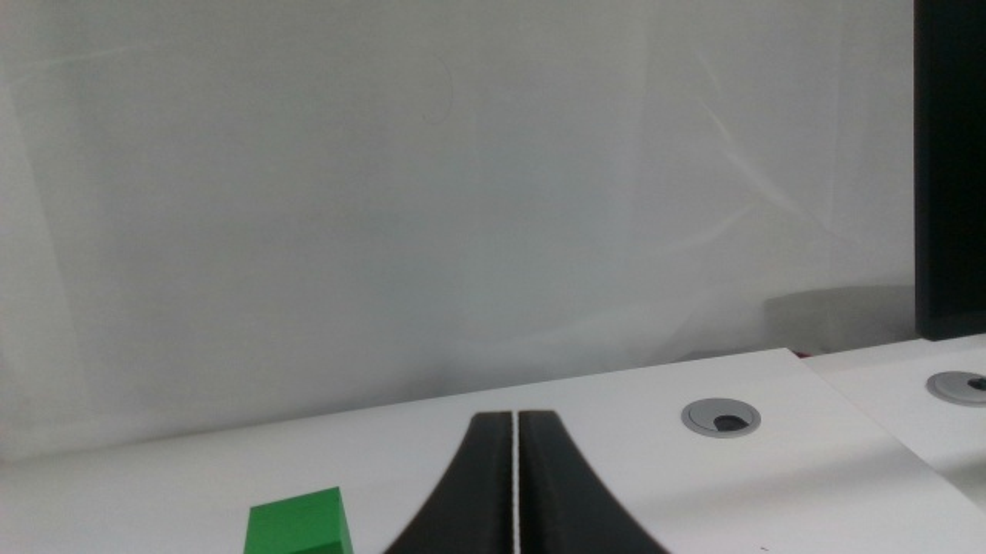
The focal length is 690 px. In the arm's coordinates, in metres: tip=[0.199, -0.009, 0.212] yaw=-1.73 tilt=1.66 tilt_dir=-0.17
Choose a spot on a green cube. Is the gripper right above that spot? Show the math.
Green cube: at (296, 525)
Where the gripper would land: below the image
Offset right in the image ≈ -0.123 m
Offset up in the image ≈ 0.206 m
Image right, in the arm's axes = (cos(yaw), sin(yaw)) = (cos(-1.73), sin(-1.73)) = (-0.159, -0.987)
Image up, in the arm's axes = (-sin(yaw), cos(yaw)) = (0.987, -0.159)
Move = offset right × image right + offset up × image up = -0.123 × (-0.159, -0.987) + 0.206 × (0.987, -0.159) = (0.223, 0.089) m
New position = tip + move = (0.199, -0.009) + (0.223, 0.089) = (0.422, 0.080) m
Distance to move = √(0.223² + 0.089²) = 0.240 m
Lined up (within 0.02 m)? 0.240 ≥ 0.02, so no
